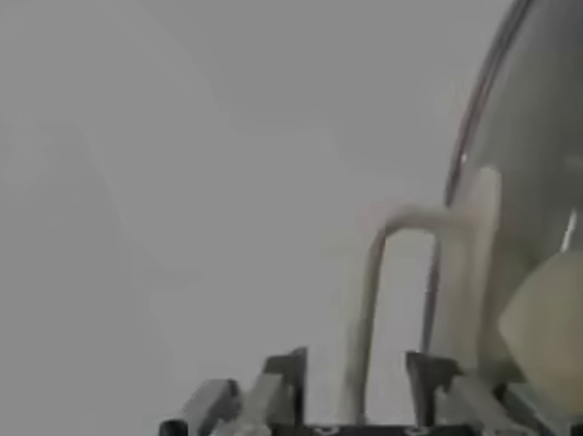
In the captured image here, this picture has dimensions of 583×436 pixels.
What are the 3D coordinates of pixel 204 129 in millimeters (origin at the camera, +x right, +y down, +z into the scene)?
(-69, -70, 503)

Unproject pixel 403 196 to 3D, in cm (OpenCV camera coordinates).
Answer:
(9.4, -1.8, 51.7)

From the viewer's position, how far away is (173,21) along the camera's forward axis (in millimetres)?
499

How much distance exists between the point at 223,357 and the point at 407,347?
153 mm

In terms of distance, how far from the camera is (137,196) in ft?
1.657

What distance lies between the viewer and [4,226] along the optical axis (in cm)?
51.0

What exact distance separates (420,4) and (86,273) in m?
0.350

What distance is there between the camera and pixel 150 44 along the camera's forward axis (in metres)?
0.500

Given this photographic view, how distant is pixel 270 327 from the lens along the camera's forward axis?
513 millimetres

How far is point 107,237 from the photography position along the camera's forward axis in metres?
0.507

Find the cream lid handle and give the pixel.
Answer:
(365, 315)

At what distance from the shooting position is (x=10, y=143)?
50.8 centimetres

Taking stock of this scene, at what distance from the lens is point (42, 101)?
0.506 metres

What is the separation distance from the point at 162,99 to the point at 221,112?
47 mm

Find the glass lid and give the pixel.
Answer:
[553, 114]

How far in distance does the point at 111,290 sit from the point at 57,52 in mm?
194
